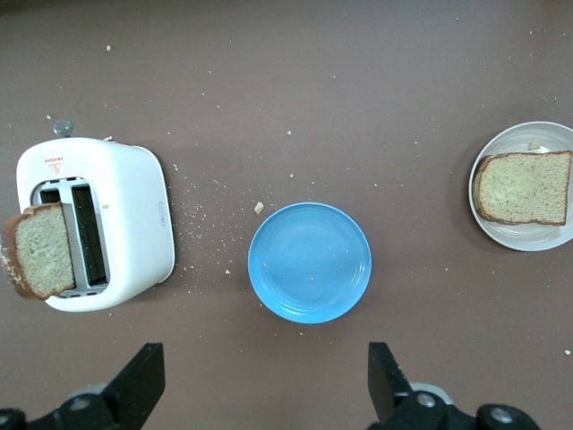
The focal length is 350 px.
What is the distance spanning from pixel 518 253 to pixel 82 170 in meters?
0.648

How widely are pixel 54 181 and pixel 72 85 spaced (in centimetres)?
23.9

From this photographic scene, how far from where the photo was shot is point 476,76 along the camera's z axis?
0.537 m

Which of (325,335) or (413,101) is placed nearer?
(413,101)

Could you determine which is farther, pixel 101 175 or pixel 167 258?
pixel 167 258

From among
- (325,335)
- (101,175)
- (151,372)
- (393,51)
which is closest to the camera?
(151,372)

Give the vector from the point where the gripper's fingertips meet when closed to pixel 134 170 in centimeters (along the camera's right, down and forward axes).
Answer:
(-20.4, -12.9, 31.4)

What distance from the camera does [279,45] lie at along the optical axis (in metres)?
0.549

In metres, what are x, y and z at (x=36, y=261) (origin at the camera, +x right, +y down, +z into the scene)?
(-0.283, 0.047, 0.384)

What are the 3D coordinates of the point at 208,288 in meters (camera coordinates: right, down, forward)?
(-0.139, 0.118, 0.593)

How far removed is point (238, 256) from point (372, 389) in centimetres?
45.9

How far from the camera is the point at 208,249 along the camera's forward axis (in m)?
0.586

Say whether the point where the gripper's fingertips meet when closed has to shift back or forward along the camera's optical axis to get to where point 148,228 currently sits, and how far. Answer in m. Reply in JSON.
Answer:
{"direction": "forward", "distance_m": 0.326}

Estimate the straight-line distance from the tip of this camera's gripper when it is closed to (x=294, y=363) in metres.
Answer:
0.471

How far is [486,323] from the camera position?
0.569 meters

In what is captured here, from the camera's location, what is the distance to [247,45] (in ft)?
1.811

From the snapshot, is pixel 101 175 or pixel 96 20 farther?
pixel 96 20

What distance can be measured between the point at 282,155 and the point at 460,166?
285 millimetres

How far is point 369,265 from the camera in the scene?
547 mm

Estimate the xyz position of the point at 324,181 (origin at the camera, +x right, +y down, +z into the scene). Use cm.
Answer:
(5.7, -6.1, 56.5)

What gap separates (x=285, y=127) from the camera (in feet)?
1.839

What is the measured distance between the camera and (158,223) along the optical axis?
1.725ft

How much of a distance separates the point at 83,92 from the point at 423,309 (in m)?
0.671

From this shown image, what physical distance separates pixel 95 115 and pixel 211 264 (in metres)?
0.317

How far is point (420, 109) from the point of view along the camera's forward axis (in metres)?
0.546

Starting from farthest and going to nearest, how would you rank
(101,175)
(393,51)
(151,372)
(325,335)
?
(325,335)
(393,51)
(101,175)
(151,372)

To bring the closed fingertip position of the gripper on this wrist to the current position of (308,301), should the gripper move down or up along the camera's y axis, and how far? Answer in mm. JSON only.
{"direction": "down", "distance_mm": 75}
